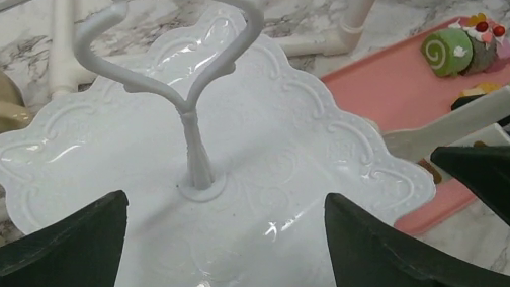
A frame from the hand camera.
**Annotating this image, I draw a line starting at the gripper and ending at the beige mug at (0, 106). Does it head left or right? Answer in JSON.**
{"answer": "left"}

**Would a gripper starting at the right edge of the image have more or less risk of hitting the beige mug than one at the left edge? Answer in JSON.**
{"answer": "less"}

